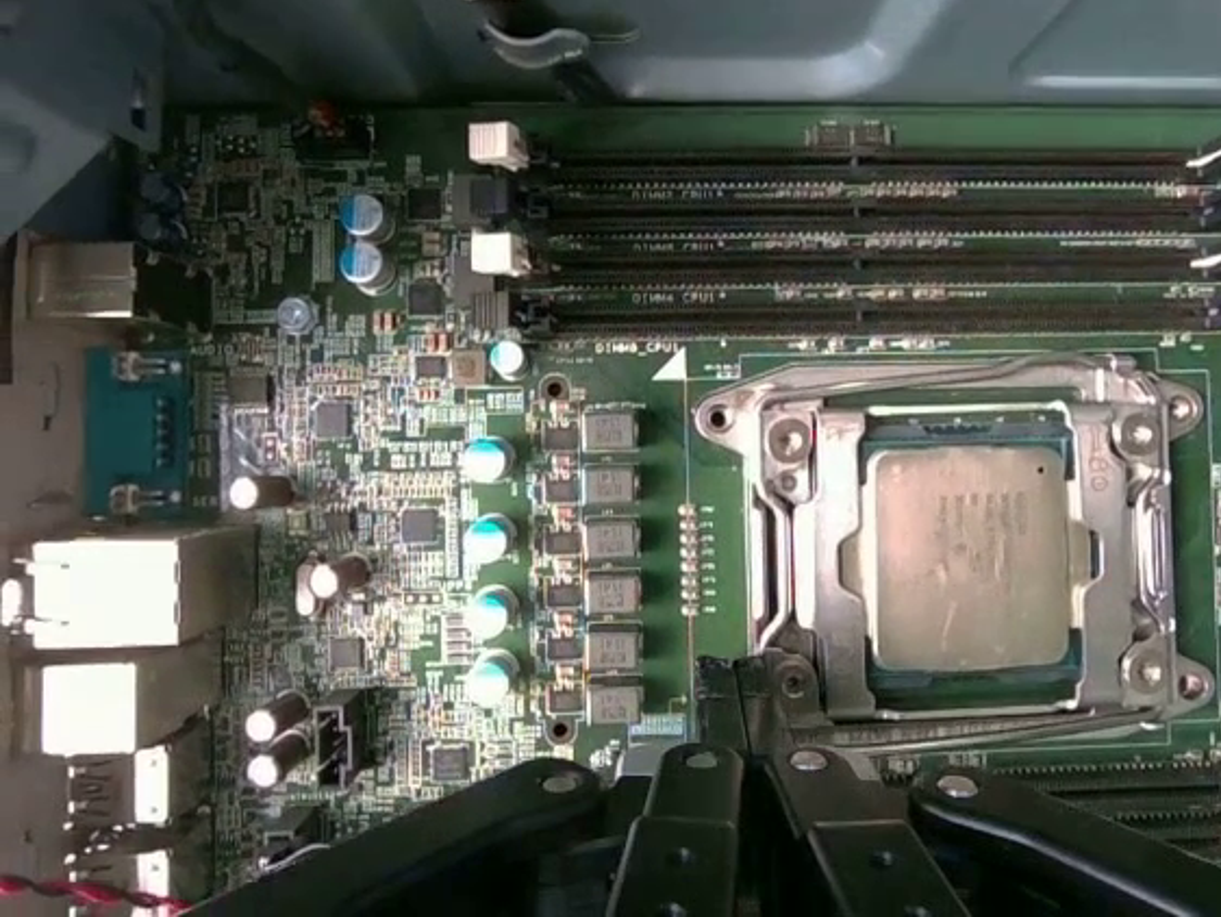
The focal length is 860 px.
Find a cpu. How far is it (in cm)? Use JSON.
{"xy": [970, 561], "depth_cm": 16.6}
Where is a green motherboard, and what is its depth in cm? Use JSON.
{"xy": [392, 524], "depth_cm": 17.0}
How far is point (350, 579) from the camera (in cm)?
16.2
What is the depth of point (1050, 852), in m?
0.088
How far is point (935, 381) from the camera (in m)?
0.170
